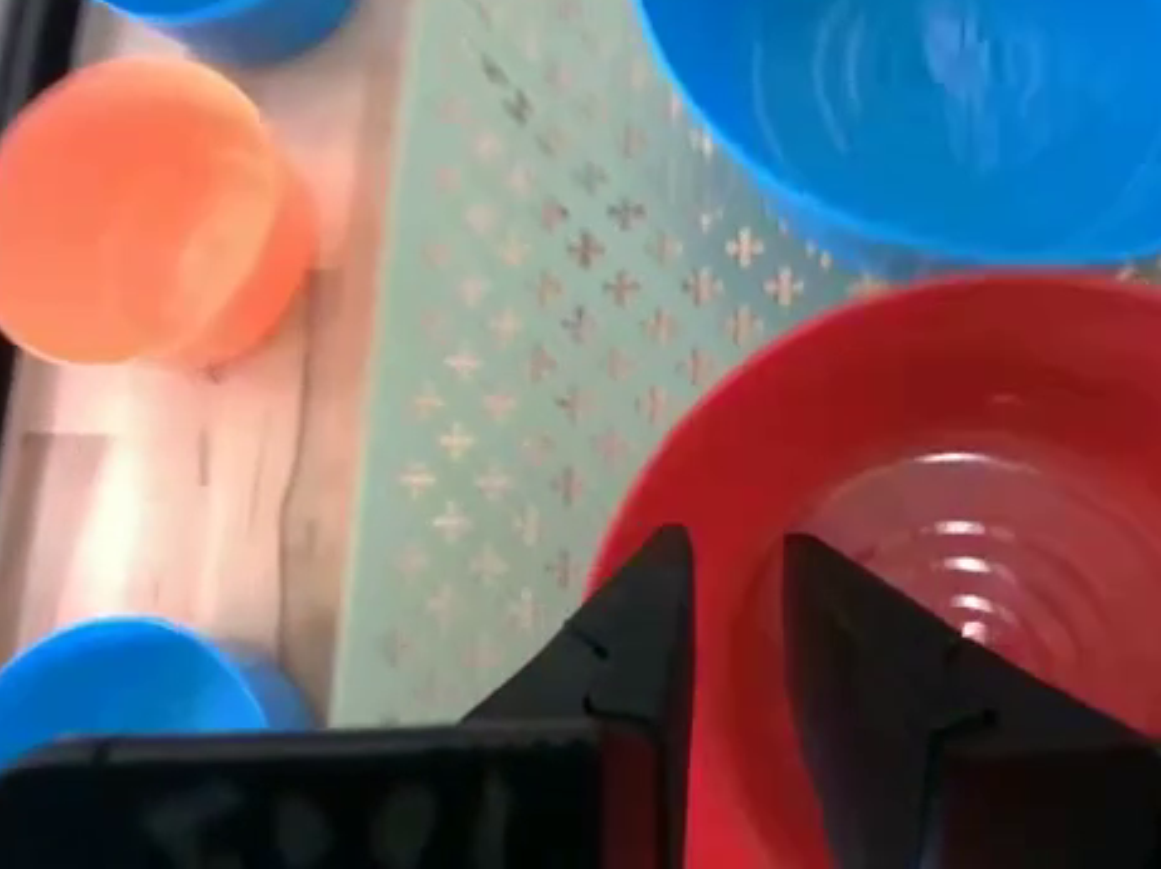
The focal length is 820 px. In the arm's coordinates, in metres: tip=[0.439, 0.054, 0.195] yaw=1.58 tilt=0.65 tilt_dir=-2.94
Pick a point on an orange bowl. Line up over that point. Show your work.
Orange bowl: pixel (139, 215)
Where the gripper would land: (759, 593)
Offset right in the image: about -0.253 m
Offset up in the image: about 0.166 m
Image right, in the arm's axes = (cos(yaw), sin(yaw)) = (cos(1.58), sin(1.58)) = (-0.009, 1.000)
Image up, in the arm's axes = (-sin(yaw), cos(yaw)) = (-1.000, -0.009)
Move = offset right * image right + offset up * image up = -0.253 * (-0.009, 1.000) + 0.166 * (-1.000, -0.009) = (-0.164, -0.254) m
Target = tip + move = (0.439, 0.054) + (-0.164, -0.254) = (0.275, -0.200) m
Distance to move = sqrt((-0.164)^2 + (-0.254)^2) = 0.302 m
Lined up to begin with (within 0.02 m)? 0.302 >= 0.02, so no
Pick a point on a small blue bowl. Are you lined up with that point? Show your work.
Small blue bowl: pixel (122, 676)
Where the gripper would land: (759, 593)
Offset right in the image: about -0.232 m
Offset up in the image: about -0.015 m
Image right, in the arm's axes = (cos(yaw), sin(yaw)) = (cos(1.58), sin(1.58)) = (-0.009, 1.000)
Image up, in the arm's axes = (-sin(yaw), cos(yaw)) = (-1.000, -0.009)
Move = offset right * image right + offset up * image up = -0.232 * (-0.009, 1.000) + (-0.015) * (-1.000, -0.009) = (0.017, -0.232) m
Target = tip + move = (0.439, 0.054) + (0.017, -0.232) = (0.456, -0.178) m
Distance to move = sqrt(0.017^2 + (-0.232)^2) = 0.233 m
Lined up (within 0.02 m)? 0.233 >= 0.02, so no
